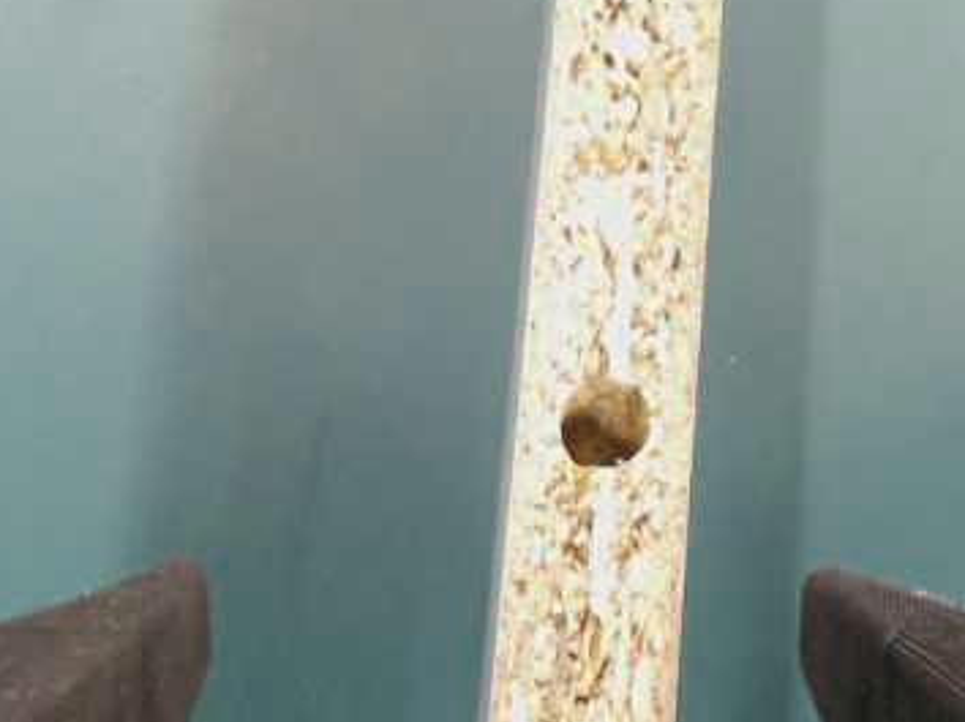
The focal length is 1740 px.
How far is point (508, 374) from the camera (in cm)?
20.1
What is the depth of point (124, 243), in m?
0.20
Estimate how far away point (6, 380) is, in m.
0.20
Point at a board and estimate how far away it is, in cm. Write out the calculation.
Location: (614, 358)
Opposite edges: (516, 369), (695, 387)
Apparent size = sqrt((695 - 516)^2 + (387 - 369)^2) = 180 px
Real size ≈ 1.5 cm
Distance = focal length * real size / apparent size = 1740 * 1.5 / 180 = 14.5 cm
